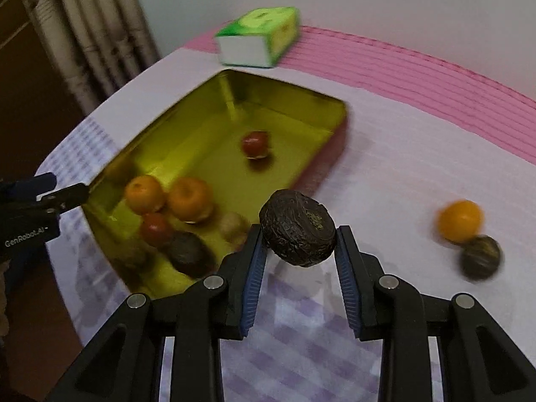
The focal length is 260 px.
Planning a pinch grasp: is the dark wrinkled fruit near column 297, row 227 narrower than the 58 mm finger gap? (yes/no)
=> yes
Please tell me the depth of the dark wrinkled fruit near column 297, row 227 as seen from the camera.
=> It's roughly 106 mm from the lens.
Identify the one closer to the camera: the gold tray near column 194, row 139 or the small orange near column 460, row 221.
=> The small orange is closest.
